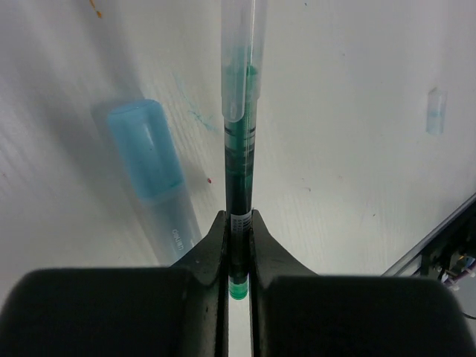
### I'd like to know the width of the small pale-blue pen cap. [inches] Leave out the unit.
1

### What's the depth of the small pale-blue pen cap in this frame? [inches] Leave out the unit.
5

